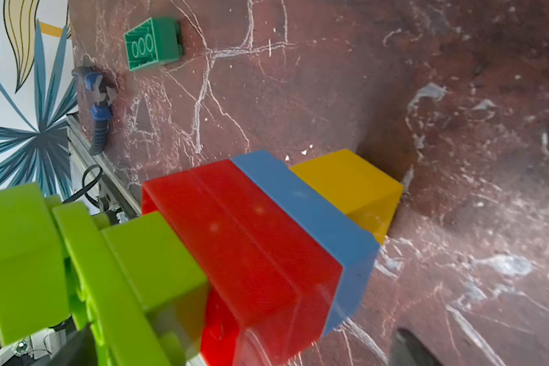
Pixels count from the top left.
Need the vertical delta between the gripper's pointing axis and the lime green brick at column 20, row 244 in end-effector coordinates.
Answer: Up: 14mm.
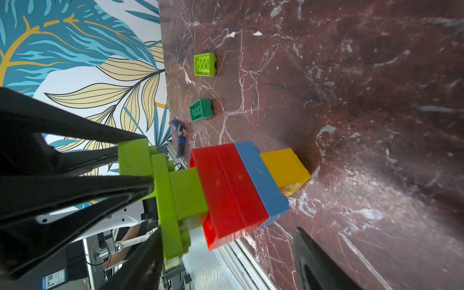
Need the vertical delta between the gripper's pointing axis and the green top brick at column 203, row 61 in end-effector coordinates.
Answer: Up: 80mm.
